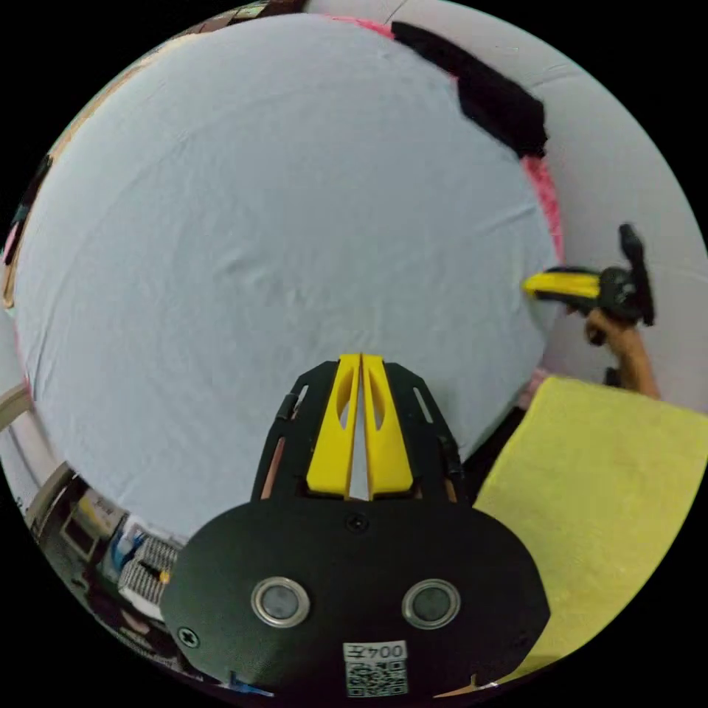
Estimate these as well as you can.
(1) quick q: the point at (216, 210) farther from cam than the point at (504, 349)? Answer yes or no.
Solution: No
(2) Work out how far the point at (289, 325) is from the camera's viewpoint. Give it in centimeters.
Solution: ~12.8 centimetres
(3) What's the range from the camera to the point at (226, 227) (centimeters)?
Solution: ~10.3 centimetres
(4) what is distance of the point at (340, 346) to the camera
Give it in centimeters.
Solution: ~14.0 centimetres
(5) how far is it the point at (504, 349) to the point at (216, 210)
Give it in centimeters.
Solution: ~28.1 centimetres
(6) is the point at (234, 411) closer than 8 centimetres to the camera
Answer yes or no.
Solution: No
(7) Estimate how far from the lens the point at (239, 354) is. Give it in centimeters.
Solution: ~12.2 centimetres
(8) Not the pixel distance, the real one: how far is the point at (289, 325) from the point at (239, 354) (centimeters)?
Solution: ~3.8 centimetres
